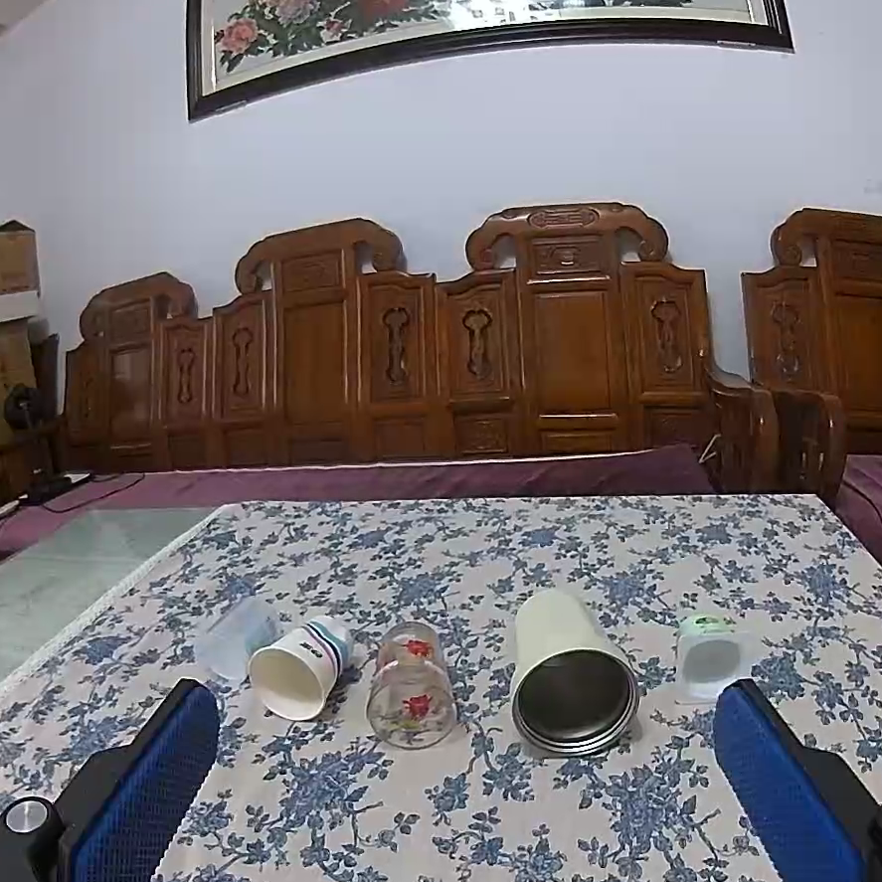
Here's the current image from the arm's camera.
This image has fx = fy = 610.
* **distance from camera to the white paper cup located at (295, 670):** 47 cm
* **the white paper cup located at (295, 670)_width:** 6 cm
